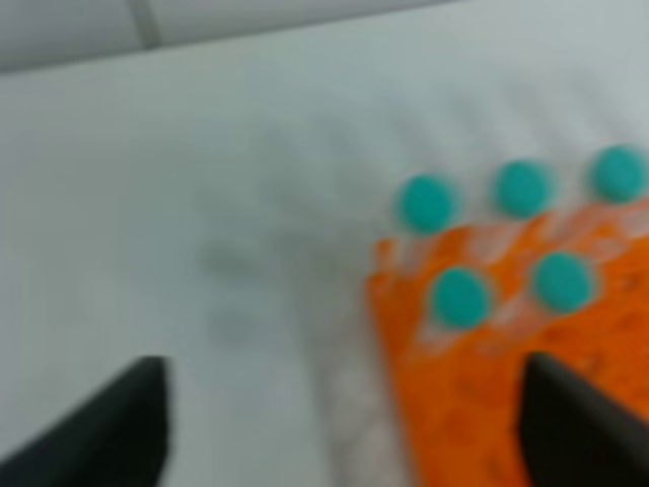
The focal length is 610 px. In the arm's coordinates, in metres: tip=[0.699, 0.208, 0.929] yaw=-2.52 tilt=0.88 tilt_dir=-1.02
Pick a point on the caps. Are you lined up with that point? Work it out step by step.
Caps: pixel (459, 295)
Spot straight below the gripper: below the image
Offset right in the image ~ 0.045 m
Offset up in the image ~ 0.047 m
Image right, in the arm's axes = (cos(yaw), sin(yaw)) = (cos(-2.52), sin(-2.52)) = (-0.813, -0.582)
Image up, in the arm's axes = (-sin(yaw), cos(yaw)) = (0.582, -0.813)
Move = offset right * image right + offset up * image up = 0.045 * (-0.813, -0.582) + 0.047 * (0.582, -0.813) = (-0.009, -0.064) m
Target = tip + move = (0.699, 0.208) + (-0.009, -0.064) = (0.690, 0.144) m
Length of the move = sqrt((-0.009)**2 + (-0.064)**2) = 0.065 m
Lined up (within 0.02 m)? 0.065 >= 0.02, so no
